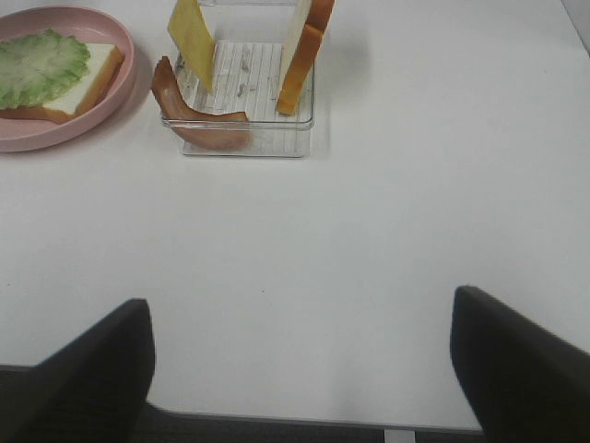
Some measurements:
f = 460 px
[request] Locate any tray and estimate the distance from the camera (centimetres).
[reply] 245,149, 42.6 cm
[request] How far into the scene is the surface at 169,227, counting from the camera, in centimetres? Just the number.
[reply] 38.9
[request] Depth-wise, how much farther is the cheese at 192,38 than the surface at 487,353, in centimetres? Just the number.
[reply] 36.0
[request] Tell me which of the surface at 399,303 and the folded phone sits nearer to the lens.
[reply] No folded phone visible.
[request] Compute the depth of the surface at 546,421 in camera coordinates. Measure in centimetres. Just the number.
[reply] 8.1
